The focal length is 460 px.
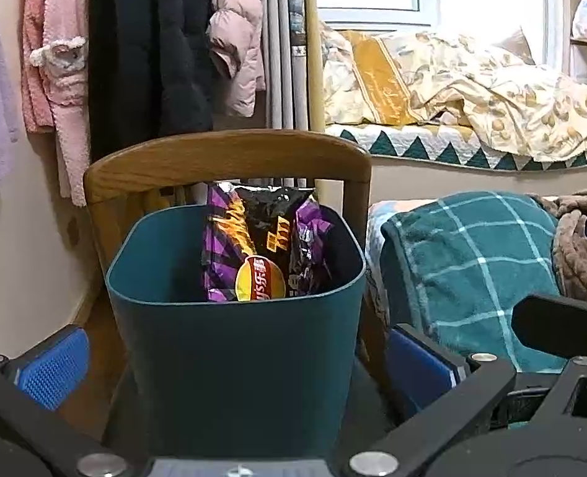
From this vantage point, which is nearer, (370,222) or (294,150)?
(294,150)

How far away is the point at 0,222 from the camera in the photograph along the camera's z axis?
0.947 meters

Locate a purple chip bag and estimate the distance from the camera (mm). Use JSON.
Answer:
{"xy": [262, 251], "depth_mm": 500}

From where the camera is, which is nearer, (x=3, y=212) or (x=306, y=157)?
(x=306, y=157)

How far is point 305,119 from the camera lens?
1.488 meters

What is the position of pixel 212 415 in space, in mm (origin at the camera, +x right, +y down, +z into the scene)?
(-70, 162, 395)

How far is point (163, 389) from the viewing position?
380mm

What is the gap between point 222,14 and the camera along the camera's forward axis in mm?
1077

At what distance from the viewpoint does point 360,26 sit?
2.159m

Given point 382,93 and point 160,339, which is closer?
point 160,339

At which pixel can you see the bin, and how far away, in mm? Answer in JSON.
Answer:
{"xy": [237, 338], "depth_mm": 347}

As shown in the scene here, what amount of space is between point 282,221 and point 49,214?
1.012 meters

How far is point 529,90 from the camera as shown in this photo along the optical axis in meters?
1.706

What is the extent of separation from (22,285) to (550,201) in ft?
4.181

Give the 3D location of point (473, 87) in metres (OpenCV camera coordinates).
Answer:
(0.729, -0.583, 1.673)

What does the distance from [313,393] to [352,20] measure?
84.81 inches

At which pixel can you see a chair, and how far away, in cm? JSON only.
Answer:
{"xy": [228, 165], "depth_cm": 70.4}

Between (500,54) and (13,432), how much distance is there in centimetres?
245.9

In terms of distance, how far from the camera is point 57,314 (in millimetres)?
1259

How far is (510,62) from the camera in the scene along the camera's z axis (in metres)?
2.012
